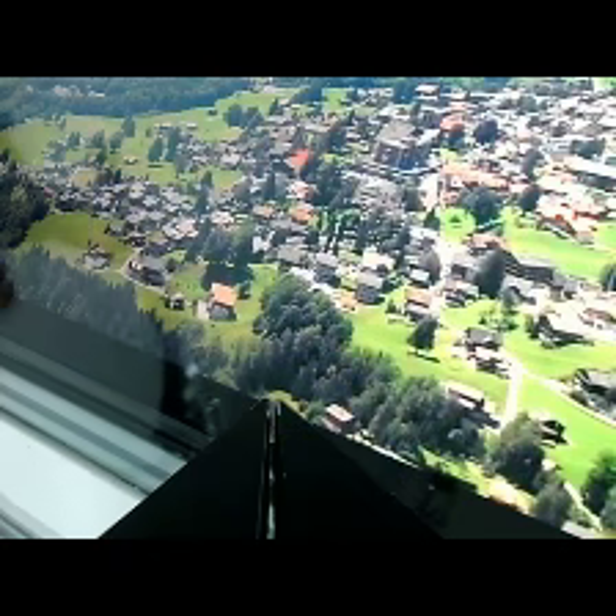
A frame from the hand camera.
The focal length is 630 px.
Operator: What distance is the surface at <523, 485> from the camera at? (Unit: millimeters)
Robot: 367 mm
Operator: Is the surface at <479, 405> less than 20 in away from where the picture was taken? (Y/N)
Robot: Y
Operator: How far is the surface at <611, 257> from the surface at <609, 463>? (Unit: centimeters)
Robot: 11.5 cm
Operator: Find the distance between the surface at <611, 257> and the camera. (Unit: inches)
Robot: 14.1 in
